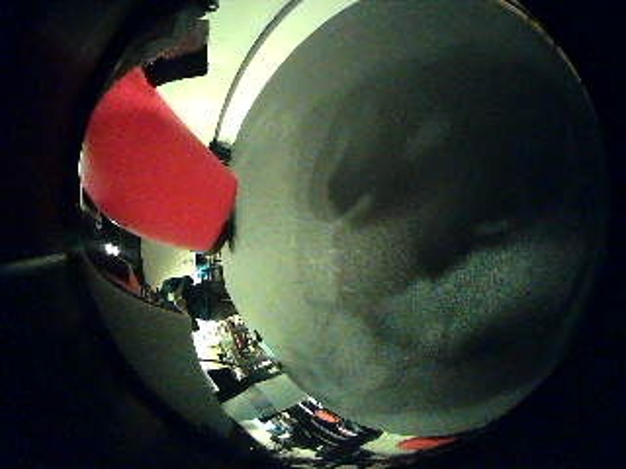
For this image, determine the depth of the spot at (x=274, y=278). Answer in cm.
Estimated at 17.0 cm.
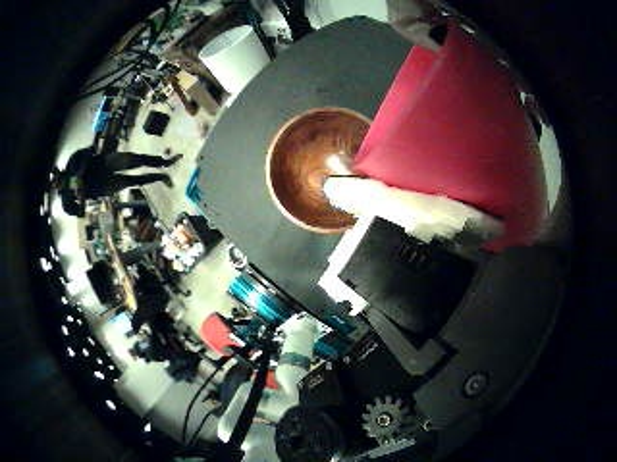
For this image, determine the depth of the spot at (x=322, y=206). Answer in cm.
Estimated at 24.4 cm.
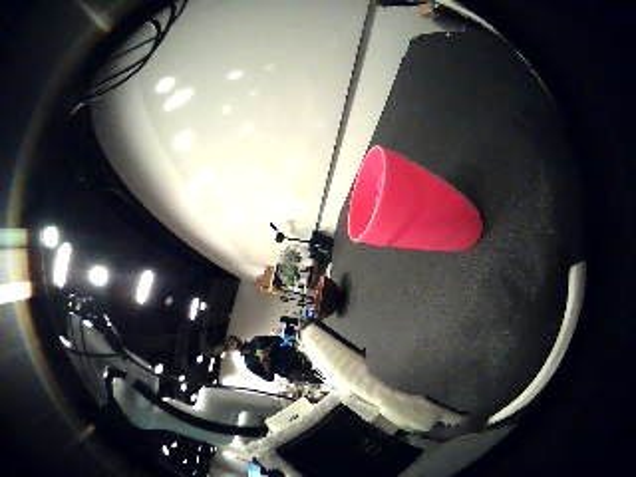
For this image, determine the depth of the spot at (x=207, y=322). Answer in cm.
Estimated at 405.3 cm.
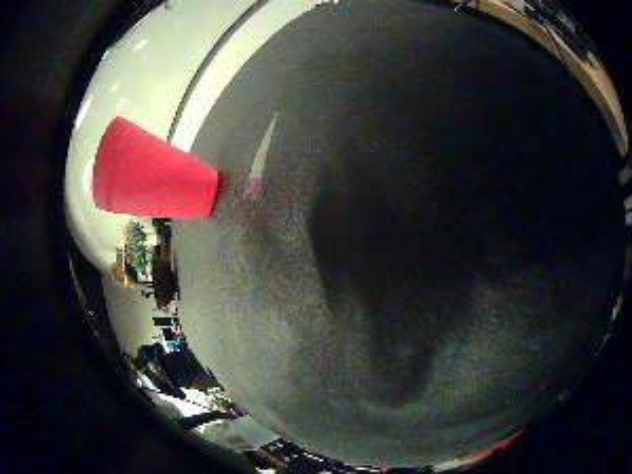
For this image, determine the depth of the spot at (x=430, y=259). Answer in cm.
Estimated at 4.3 cm.
